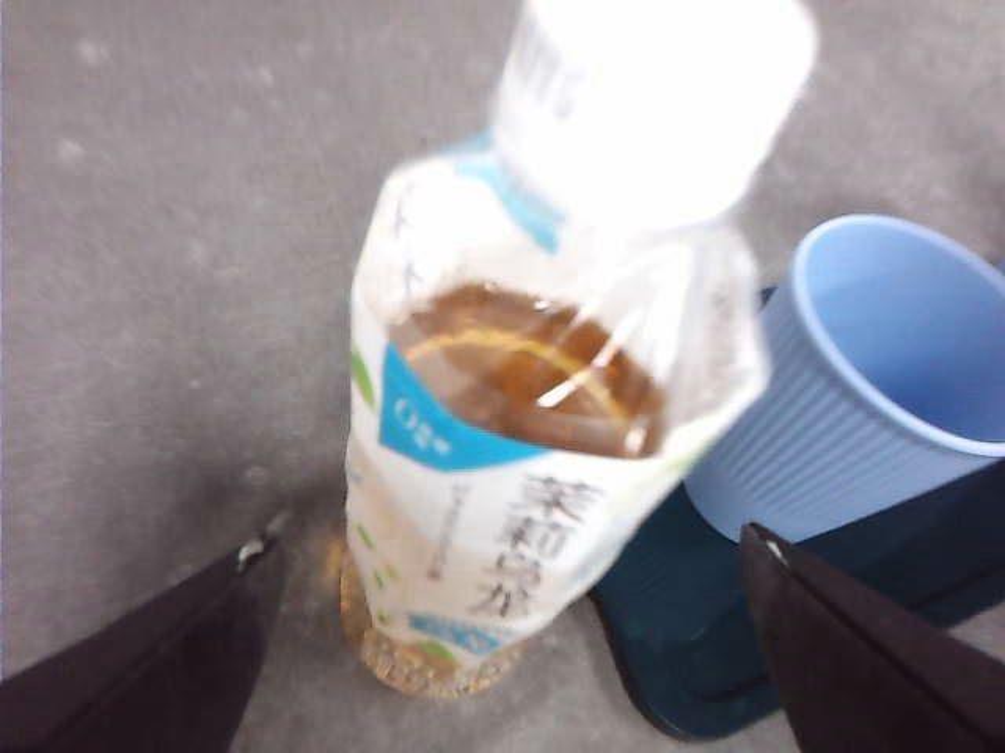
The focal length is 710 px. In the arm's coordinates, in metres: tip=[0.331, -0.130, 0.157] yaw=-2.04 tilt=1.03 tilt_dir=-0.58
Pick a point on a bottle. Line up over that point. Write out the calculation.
Bottle: pixel (533, 425)
Where the gripper would land: (520, 549)
Offset right in the image: about -0.005 m
Offset up in the image: about -0.003 m
Image right, in the arm's axes = (cos(yaw), sin(yaw)) = (cos(-2.04), sin(-2.04)) = (-0.452, -0.892)
Image up, in the arm's axes = (-sin(yaw), cos(yaw)) = (0.892, -0.452)
Move = offset right * image right + offset up * image up = -0.005 * (-0.452, -0.892) + (-0.003) * (0.892, -0.452) = (0.000, 0.006) m
New position = tip + move = (0.331, -0.130) + (0.000, 0.006) = (0.331, -0.124) m
Distance to move = sqrt(0.000^2 + 0.006^2) = 0.006 m
Lined up before moving (within 0.02 m)? 0.006 < 0.02, so yes
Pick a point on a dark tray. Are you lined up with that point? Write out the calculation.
Dark tray: pixel (705, 626)
Where the gripper would land: (520, 549)
Offset right in the image: about 0.090 m
Offset up in the image: about 0.034 m, after correcting for the viewing angle (in raw pixels, the point is below the landing spot)
Image right, in the arm's axes = (cos(yaw), sin(yaw)) = (cos(-2.04), sin(-2.04)) = (-0.452, -0.892)
Image up, in the arm's axes = (-sin(yaw), cos(yaw)) = (0.892, -0.452)
Move = offset right * image right + offset up * image up = 0.090 * (-0.452, -0.892) + 0.034 * (0.892, -0.452) = (-0.010, -0.096) m
New position = tip + move = (0.331, -0.130) + (-0.010, -0.096) = (0.321, -0.226) m
Distance to move = sqrt((-0.010)^2 + (-0.096)^2) = 0.097 m
Lined up (within 0.02 m)? 0.097 >= 0.02, so no
